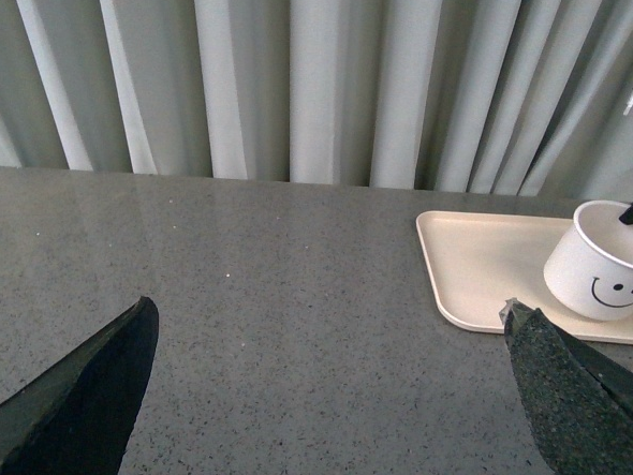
In the photo, the mug near (588, 268) is found to the right of the gripper.
The forward distance from the fingertips along the approach axis to the mug near (588, 268) is 234 millimeters.
